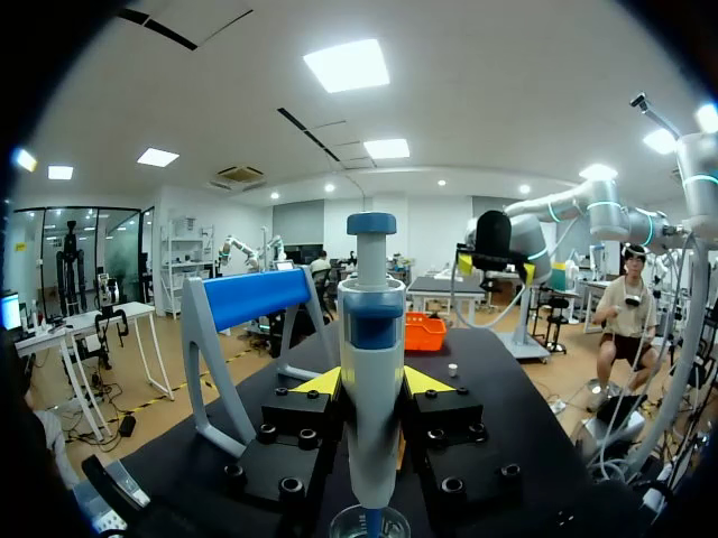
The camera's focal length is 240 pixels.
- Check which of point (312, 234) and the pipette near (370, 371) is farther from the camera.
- Point (312, 234), it's more distant.
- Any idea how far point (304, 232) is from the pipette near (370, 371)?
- I get 6.3 metres.
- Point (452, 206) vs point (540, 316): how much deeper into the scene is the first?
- Around 1.5 metres, I think.
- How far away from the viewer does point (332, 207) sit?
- Its depth is about 5.8 metres.
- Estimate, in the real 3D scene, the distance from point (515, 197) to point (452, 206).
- About 1.7 metres apart.
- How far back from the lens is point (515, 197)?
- It's about 4.8 metres away.
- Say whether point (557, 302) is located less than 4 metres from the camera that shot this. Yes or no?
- Yes
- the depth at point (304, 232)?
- Close to 6.0 metres.
